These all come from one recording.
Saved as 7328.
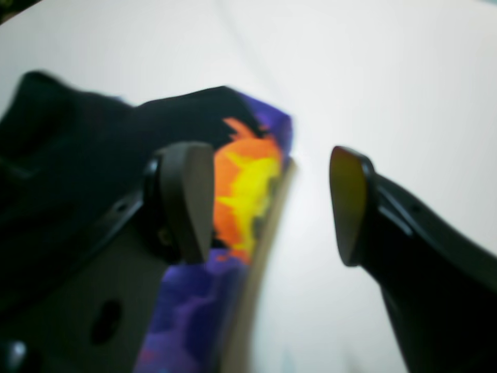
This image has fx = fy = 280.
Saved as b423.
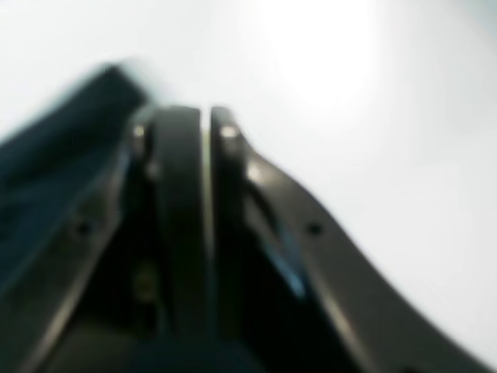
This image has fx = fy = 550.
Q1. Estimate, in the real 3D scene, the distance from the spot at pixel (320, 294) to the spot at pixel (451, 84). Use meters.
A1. approx. 0.249 meters

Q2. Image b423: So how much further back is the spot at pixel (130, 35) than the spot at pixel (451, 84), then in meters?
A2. approx. 0.124 meters

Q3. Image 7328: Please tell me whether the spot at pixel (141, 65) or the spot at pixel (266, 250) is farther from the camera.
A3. the spot at pixel (141, 65)

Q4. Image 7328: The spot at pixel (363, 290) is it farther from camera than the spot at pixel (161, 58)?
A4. no

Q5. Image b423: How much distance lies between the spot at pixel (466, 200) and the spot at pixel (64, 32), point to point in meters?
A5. approx. 0.353 meters

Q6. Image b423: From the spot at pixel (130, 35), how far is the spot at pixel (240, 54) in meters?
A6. approx. 0.106 meters

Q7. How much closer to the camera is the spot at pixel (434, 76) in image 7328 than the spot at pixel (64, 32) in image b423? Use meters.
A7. 0.173 meters

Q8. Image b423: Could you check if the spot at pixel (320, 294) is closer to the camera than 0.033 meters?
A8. no

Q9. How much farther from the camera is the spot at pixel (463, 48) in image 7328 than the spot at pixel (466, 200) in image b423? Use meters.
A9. 0.063 meters

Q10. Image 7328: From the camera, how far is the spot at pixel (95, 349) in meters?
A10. approx. 0.063 meters

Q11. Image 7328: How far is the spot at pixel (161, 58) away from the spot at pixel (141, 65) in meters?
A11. approx. 0.024 meters

